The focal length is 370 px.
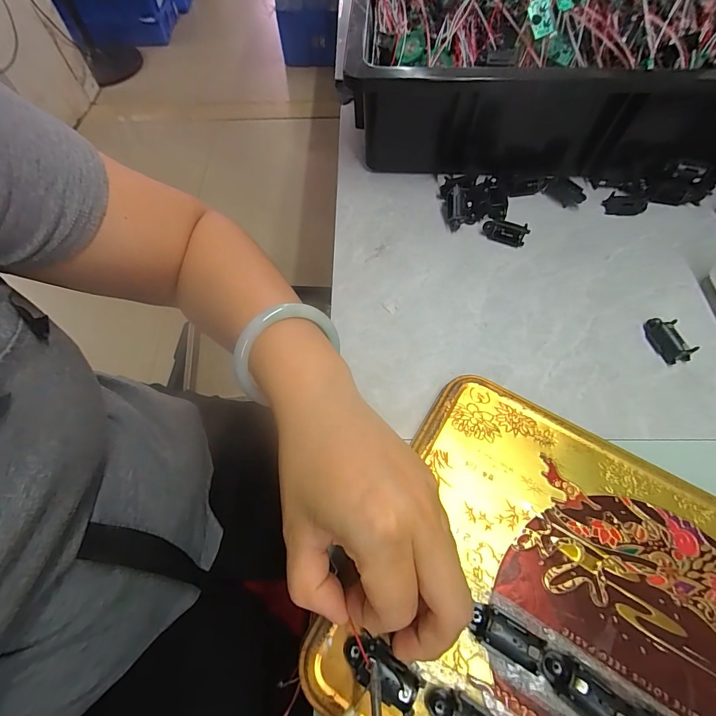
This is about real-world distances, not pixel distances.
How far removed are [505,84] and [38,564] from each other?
0.425 meters

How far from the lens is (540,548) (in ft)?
0.636

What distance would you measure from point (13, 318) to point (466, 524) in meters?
0.258

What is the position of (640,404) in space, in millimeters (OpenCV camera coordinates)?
(190, 31, 247)

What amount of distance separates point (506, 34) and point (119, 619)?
1.884ft

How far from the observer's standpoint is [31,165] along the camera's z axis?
0.169m

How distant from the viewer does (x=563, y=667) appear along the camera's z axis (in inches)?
6.51

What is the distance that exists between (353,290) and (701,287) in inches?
10.82

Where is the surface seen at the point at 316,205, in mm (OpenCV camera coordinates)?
(-251, -928, 2237)

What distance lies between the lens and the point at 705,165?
31.1 centimetres

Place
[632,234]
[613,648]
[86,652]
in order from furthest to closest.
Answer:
[632,234] → [86,652] → [613,648]

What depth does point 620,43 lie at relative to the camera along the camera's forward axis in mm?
328

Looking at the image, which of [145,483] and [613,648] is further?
[145,483]

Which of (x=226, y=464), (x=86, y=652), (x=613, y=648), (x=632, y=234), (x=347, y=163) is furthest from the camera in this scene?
(x=226, y=464)

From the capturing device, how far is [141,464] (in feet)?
1.013

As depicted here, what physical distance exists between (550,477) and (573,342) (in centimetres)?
10.9

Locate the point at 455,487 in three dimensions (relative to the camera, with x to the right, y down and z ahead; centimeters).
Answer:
(5.6, 7.4, 21.0)

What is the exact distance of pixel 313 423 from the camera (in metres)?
0.170

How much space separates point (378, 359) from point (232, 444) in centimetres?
28.7

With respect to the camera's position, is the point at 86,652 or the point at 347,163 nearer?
the point at 86,652

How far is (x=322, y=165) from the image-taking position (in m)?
2.038

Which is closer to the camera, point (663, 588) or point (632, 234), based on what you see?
point (663, 588)

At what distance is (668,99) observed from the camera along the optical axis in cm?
27.1
